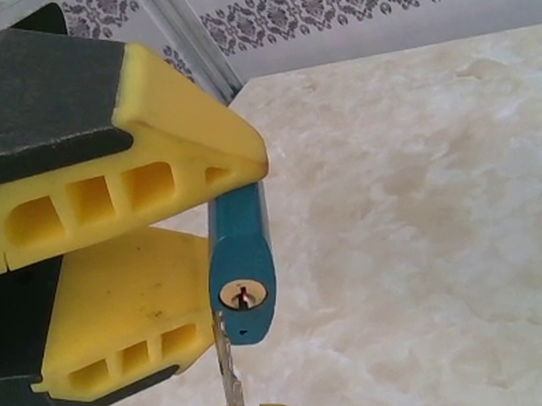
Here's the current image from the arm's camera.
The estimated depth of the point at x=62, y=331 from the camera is 13.1 cm.
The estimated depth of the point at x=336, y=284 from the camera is 42.6 cm.
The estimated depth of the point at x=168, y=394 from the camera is 43.9 cm.
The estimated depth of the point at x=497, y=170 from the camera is 42.0 cm.
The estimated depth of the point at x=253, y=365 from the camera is 41.2 cm.
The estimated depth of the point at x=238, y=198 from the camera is 11.8 cm.
